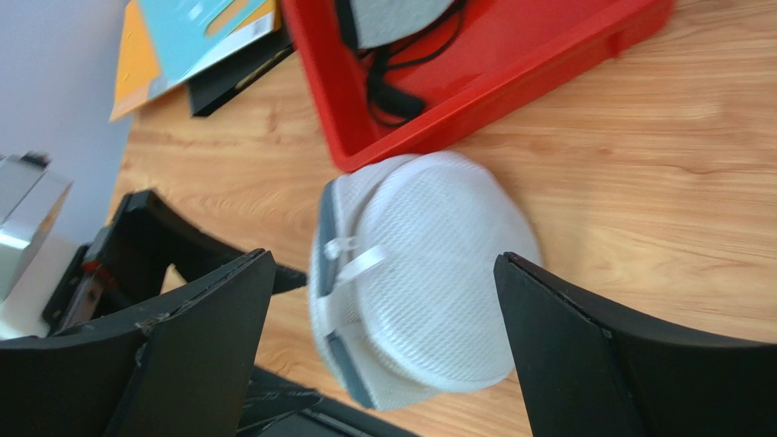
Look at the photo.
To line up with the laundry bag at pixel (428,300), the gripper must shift right.
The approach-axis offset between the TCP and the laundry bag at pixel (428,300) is 3.5cm.
